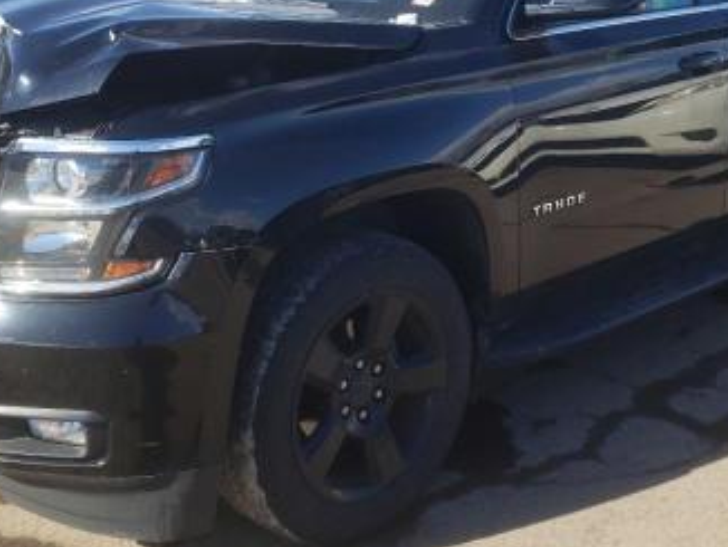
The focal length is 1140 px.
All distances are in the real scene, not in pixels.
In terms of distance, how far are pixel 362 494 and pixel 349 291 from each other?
24.3 inches

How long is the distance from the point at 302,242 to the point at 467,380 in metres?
0.78

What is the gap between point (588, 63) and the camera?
140 inches

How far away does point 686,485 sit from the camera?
3.60 metres

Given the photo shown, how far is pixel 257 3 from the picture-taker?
345 cm

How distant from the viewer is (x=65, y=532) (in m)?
3.32

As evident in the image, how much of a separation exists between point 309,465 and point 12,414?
0.79 metres

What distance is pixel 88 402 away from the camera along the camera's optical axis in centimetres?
257

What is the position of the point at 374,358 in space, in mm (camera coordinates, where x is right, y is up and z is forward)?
(27, -229, 3117)

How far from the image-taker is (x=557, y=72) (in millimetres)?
3441

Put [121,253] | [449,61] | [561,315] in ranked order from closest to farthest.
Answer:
[121,253], [449,61], [561,315]

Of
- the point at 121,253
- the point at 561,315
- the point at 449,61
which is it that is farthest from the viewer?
the point at 561,315

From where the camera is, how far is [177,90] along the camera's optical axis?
105 inches

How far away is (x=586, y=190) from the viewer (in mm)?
3605

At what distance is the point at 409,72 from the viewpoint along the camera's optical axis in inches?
121

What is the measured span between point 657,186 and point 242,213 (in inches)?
71.8

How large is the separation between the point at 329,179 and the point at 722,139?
200 centimetres

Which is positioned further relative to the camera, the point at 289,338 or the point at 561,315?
the point at 561,315

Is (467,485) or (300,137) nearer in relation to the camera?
(300,137)

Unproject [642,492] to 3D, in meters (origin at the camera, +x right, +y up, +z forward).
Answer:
(0.85, -0.67, 3.56)

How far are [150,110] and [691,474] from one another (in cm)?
212

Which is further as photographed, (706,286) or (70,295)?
(706,286)

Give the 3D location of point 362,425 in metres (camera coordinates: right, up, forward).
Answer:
(0.00, -0.41, 3.14)
